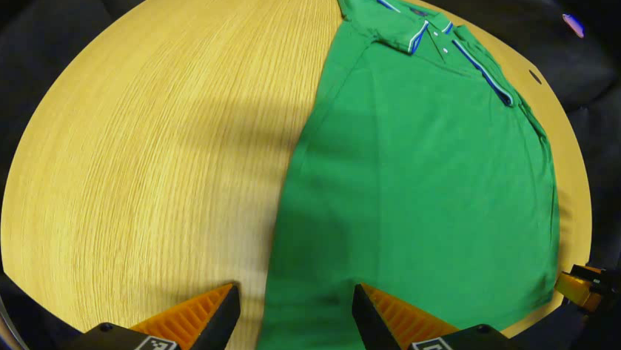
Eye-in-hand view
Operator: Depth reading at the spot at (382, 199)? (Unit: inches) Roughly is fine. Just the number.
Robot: 7
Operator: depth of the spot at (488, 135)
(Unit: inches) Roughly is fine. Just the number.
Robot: 9
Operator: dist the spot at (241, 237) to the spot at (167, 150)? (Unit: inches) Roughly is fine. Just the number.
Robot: 4
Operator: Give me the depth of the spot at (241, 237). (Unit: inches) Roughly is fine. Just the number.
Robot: 6
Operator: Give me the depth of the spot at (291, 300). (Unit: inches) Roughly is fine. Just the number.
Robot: 6
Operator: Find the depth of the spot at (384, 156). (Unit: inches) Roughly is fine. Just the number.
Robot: 8
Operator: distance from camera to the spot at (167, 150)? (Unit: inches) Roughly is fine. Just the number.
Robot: 7
